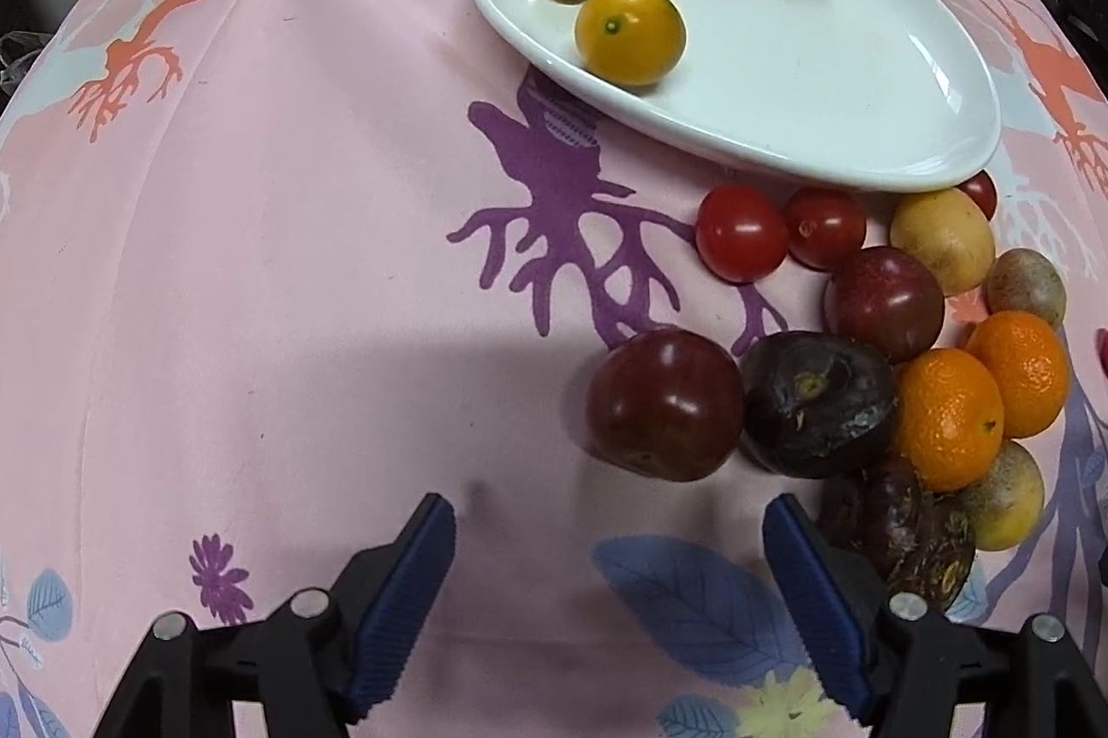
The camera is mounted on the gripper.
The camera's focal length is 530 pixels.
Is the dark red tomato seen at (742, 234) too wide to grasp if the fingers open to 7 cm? no
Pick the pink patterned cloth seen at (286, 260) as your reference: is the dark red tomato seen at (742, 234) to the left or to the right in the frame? right
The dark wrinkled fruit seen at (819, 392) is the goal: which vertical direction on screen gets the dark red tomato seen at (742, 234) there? down
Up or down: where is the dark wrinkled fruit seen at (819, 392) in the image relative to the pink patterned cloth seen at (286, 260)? down
